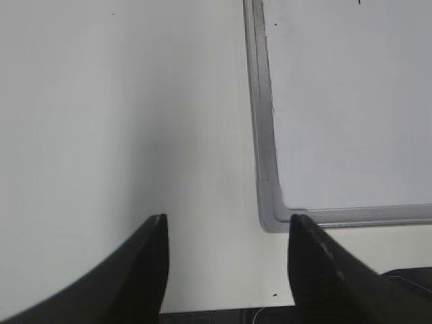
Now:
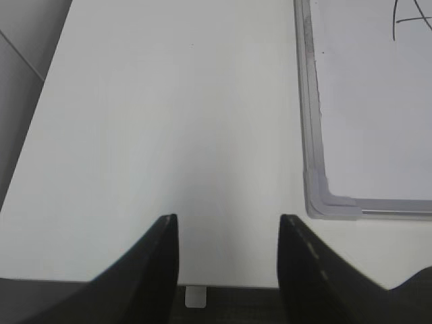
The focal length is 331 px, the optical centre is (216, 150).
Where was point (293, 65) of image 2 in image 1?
[241, 44]
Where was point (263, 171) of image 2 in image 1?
[211, 185]
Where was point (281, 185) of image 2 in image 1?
[232, 200]
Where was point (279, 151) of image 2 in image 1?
[228, 158]
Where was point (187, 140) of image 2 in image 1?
[120, 150]
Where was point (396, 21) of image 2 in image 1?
out of view
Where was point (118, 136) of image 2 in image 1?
[34, 150]
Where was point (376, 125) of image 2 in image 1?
[334, 120]
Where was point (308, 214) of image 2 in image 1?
[261, 232]
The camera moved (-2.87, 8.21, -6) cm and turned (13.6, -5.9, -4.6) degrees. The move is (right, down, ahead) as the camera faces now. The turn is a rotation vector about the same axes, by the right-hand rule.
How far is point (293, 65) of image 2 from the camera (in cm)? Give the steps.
Match in image 1: (241, 44)
Lens distortion: small
Corrected for the turn = (241, 44) rotated by (-13.6, 5.9, 4.6) degrees = (279, 129)
Disparity in y = 129 - 65 = 64 px
Pixels from centre = 129 - 150 = -21 px
Depth = (focal length · move down - pixels from centre · move ahead) / disparity = (331 · 8.21 - (-21) · (-6)) / 64 = (2717.51 - 126) / 64 = 2591.51 / 64 = 40.5 cm
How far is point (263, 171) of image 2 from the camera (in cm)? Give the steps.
Match in image 1: (211, 185)
Lens distortion: small
Corrected for the turn = (211, 185) rotated by (-13.6, 5.9, 4.6) degrees = (240, 269)
Disparity in y = 269 - 171 = 98 px
Pixels from centre = 269 - 150 = 119 px
Depth = (focal length · move down - pixels from centre · move ahead) / disparity = (331 · 8.21 - 119 · (-6)) / 98 = (2717.51 - (-714)) / 98 = 3431.51 / 98 = 35.0 cm
